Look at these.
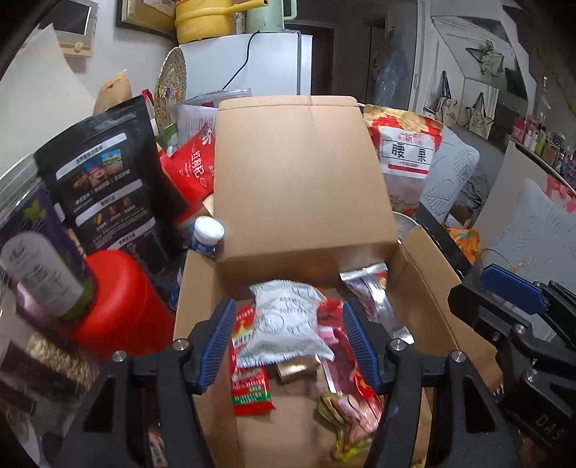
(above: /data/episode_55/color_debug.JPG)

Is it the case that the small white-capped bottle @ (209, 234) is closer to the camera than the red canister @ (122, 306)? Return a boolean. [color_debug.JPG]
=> false
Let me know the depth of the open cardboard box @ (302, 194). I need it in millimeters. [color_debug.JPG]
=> About 263mm.
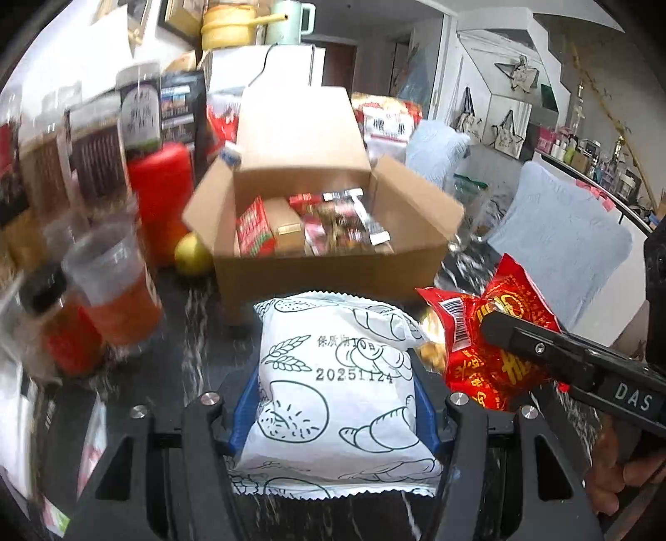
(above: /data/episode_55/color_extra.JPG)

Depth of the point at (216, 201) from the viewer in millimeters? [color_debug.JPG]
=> I'd estimate 250mm.
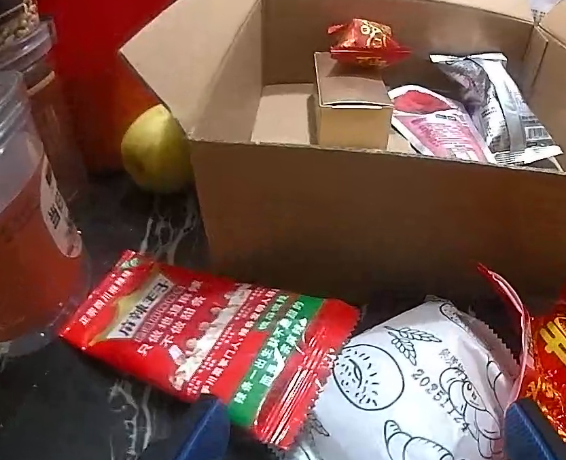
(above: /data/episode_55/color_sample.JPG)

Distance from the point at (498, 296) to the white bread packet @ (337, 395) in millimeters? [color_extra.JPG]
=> Somewhere around 114mm.
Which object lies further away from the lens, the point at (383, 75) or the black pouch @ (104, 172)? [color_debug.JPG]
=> I'd go with the point at (383, 75).
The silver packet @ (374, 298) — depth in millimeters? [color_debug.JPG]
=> The depth is 243mm.
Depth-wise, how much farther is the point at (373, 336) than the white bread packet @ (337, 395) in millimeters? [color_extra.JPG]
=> 23mm more distance.
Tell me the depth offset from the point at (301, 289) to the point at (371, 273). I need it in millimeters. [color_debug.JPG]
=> 63mm farther.
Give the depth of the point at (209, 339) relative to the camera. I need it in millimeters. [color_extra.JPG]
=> Its depth is about 227mm.
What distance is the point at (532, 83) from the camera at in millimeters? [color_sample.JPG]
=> Maybe 300mm.
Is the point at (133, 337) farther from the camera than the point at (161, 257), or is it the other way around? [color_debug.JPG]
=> Looks like the point at (161, 257).
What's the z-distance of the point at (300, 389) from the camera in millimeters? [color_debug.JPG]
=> Maybe 211mm.
